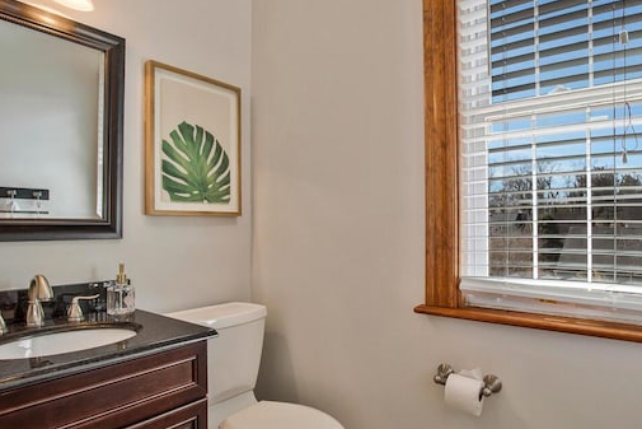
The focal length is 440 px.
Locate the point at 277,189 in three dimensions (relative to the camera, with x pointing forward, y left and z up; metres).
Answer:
(2.04, 0.20, 0.12)

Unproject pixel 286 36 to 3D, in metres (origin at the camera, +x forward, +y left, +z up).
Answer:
(2.01, 0.15, 0.82)

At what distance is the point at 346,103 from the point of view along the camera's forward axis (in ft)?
5.86

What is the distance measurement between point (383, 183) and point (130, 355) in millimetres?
1032

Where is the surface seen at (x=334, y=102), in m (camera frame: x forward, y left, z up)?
(1.82, -0.06, 0.47)

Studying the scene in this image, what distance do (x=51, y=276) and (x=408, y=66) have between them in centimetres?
145

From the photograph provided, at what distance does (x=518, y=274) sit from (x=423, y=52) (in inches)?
33.3

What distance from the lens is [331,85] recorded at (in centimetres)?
184

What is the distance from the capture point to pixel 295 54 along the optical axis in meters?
1.97

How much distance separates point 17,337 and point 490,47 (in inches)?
67.7

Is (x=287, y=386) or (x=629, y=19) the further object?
(x=287, y=386)

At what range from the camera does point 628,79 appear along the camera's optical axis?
1.23 metres

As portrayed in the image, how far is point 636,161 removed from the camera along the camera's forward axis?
1214 mm

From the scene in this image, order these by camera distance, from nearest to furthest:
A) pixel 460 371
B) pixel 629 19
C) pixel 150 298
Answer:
pixel 629 19 < pixel 460 371 < pixel 150 298

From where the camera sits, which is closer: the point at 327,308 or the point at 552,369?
the point at 552,369

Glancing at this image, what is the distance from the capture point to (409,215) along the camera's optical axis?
1619 mm

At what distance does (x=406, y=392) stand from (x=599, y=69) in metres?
1.27

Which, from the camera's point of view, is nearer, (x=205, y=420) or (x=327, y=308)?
(x=205, y=420)

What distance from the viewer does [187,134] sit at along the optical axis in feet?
6.13

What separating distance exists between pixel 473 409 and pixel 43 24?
1.86 m

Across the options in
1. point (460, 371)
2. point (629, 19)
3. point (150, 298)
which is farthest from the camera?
point (150, 298)

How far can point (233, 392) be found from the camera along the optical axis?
69.2 inches

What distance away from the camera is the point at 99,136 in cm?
161
